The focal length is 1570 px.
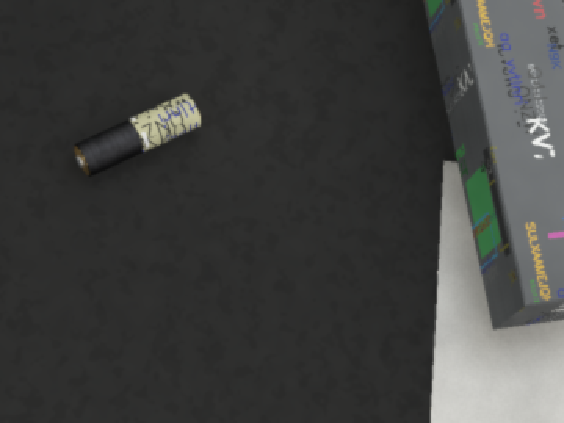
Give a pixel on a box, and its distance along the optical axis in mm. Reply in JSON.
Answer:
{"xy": [513, 90], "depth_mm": 625}

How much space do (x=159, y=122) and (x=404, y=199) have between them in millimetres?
107

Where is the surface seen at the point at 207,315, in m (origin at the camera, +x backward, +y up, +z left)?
(-0.620, -0.041, 0.029)

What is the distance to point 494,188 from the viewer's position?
0.617 m

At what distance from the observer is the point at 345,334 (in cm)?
62.7

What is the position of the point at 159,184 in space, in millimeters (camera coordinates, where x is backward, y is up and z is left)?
(-632, 11, 49)

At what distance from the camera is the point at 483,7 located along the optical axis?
0.634 meters

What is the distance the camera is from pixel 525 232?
60.8 cm

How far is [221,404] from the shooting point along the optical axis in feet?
2.002

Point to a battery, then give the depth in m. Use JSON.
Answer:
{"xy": [137, 135], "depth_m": 0.622}

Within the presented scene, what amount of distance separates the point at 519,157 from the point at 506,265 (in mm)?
43

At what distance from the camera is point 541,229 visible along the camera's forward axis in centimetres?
60.9

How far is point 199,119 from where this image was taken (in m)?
0.632

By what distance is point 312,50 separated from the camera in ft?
2.169
